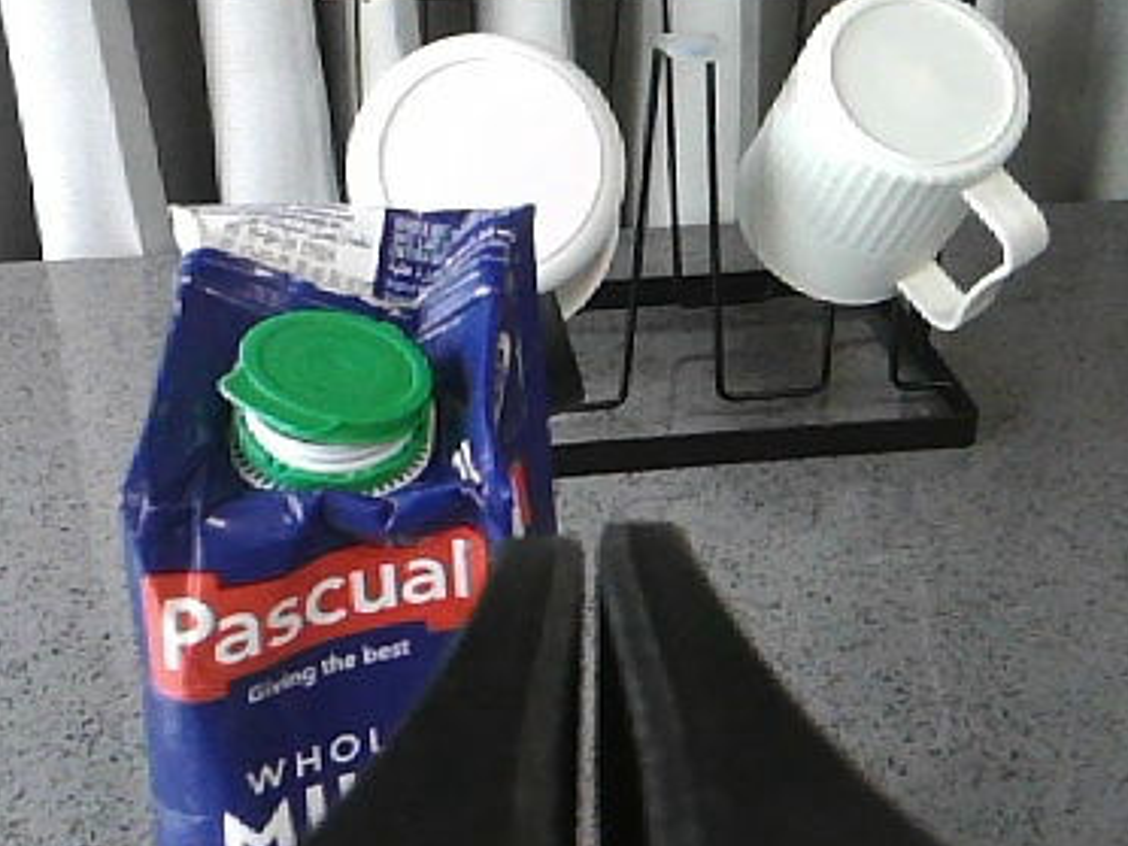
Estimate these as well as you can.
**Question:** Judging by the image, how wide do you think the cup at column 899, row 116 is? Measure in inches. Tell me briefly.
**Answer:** About 4.0in across.

